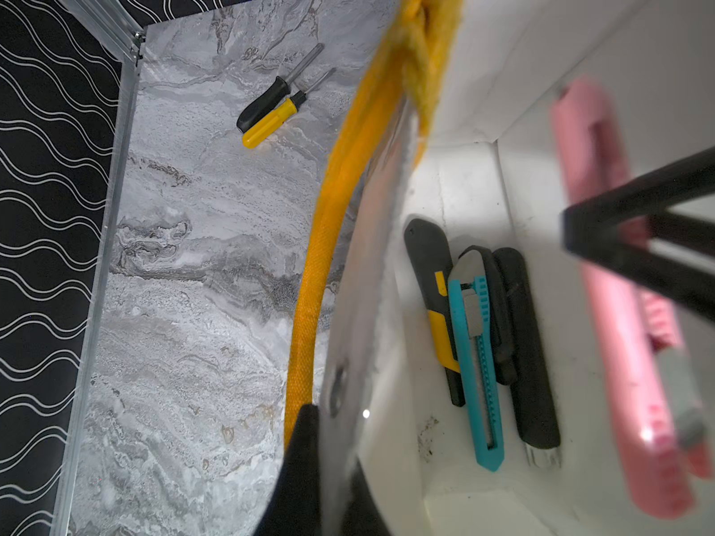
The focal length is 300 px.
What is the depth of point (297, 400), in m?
0.103
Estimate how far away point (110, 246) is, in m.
0.393
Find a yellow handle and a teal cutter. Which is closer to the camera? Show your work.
Yellow handle: pixel (272, 121), depth ≈ 35.6 cm
Teal cutter: pixel (468, 285), depth ≈ 24.9 cm
Comparison: 24.9 < 35.6
Closer to the camera: teal cutter
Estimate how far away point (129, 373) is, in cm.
34.0
